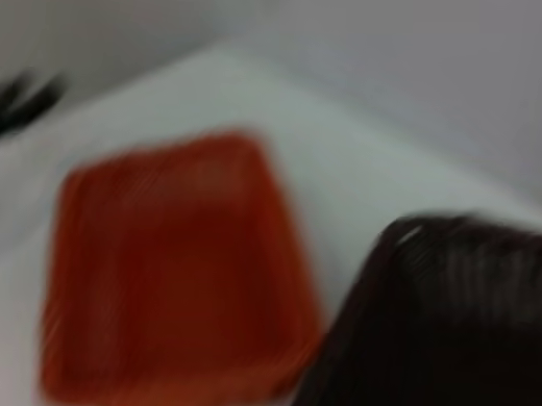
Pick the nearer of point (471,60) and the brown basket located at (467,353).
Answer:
It's the brown basket located at (467,353).
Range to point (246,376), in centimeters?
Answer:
Roughly 42 cm.
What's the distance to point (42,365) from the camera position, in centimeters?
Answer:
It's roughly 46 cm from the lens.
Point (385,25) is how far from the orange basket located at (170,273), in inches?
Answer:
The distance is about 14 in.
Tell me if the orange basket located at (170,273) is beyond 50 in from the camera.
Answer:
Nope
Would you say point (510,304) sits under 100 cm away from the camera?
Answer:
Yep
